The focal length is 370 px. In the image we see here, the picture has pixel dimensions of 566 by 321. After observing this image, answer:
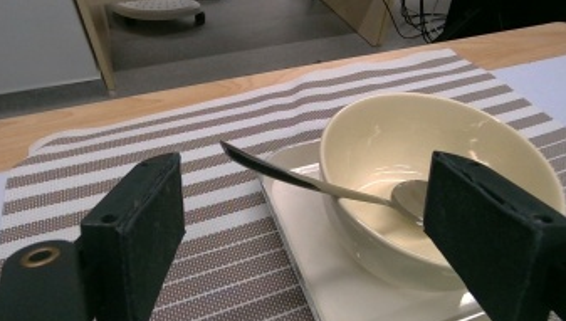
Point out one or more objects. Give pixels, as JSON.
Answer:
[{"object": "spoon", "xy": [296, 178]}]

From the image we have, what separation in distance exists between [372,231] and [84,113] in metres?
0.297

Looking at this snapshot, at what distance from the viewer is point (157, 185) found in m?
0.081

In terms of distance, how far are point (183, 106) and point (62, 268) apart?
0.294 meters

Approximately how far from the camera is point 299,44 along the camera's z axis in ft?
5.332

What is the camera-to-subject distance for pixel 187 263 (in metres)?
0.217

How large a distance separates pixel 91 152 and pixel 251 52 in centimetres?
135.3

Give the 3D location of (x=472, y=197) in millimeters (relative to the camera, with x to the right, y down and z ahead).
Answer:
(43, 8, 84)

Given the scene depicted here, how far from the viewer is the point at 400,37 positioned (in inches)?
66.74

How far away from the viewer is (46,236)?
0.223 meters

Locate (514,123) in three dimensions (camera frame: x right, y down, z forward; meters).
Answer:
(0.205, -0.033, 0.329)

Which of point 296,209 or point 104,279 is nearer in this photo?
point 104,279

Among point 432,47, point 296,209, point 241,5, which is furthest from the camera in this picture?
point 241,5

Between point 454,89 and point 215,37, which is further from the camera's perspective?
point 215,37

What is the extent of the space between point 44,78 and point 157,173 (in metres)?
1.372

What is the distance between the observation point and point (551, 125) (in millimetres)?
331

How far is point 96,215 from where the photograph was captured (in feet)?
0.220

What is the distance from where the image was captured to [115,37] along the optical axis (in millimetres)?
1585
